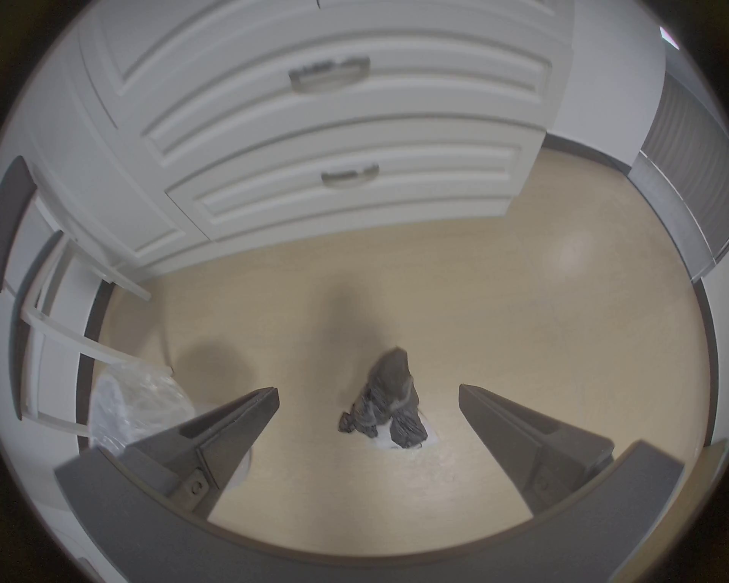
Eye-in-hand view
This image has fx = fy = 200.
(1) depth check: the surface at (322, 380) vs the surface at (274, 223), which is farther
Solution: the surface at (274, 223)
(2) depth check: the surface at (280, 369) vs the surface at (448, 428), which is farther
Solution: the surface at (280, 369)
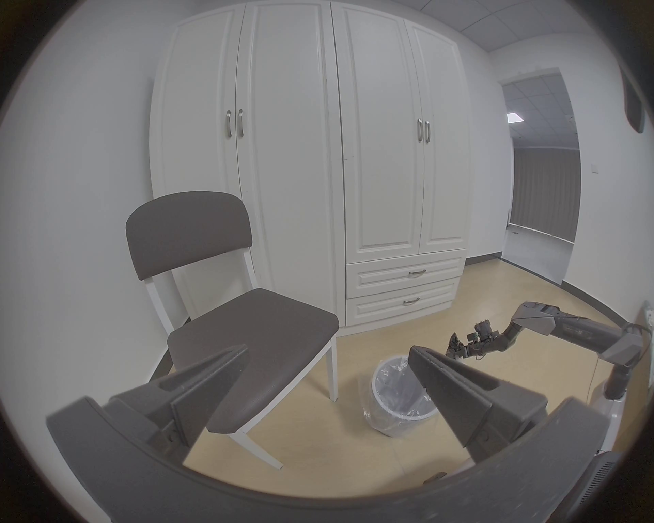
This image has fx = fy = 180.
(3) depth check: the surface at (232, 181) vs the surface at (456, 279), which is farther
Solution: the surface at (456, 279)
(4) depth check: the surface at (306, 354) vs the surface at (342, 174), which is farther
Solution: the surface at (342, 174)
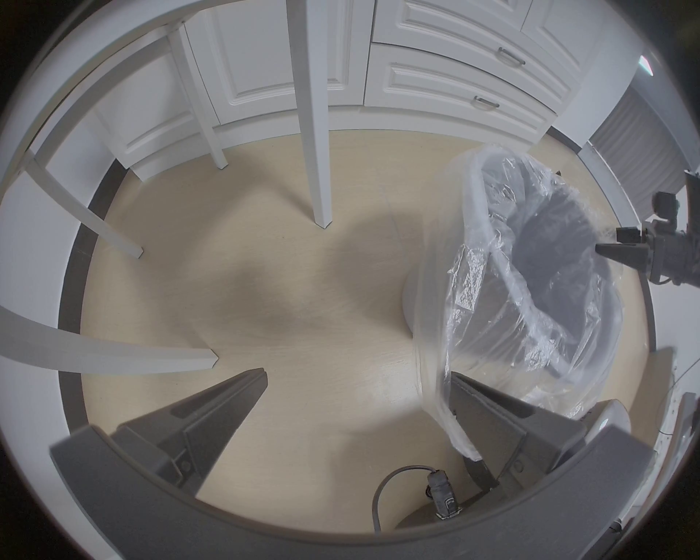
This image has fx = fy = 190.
(5) depth check: the surface at (311, 335) vs the surface at (426, 114), which is farther
Solution: the surface at (426, 114)
(6) depth check: the surface at (378, 195) vs the surface at (244, 368), which is farther
Solution: the surface at (378, 195)
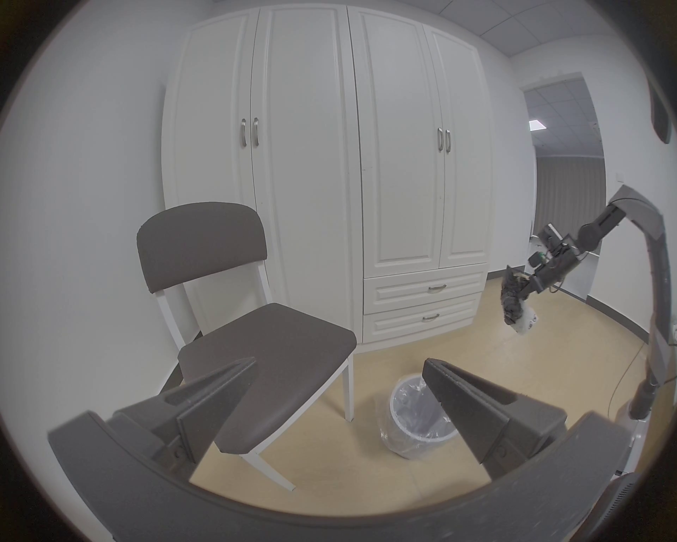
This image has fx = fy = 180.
(7) depth check: the surface at (276, 361) vs the surface at (423, 174), which is farther
Solution: the surface at (423, 174)
(8) depth check: the surface at (235, 257) vs the surface at (503, 234), which is farther
Solution: the surface at (503, 234)
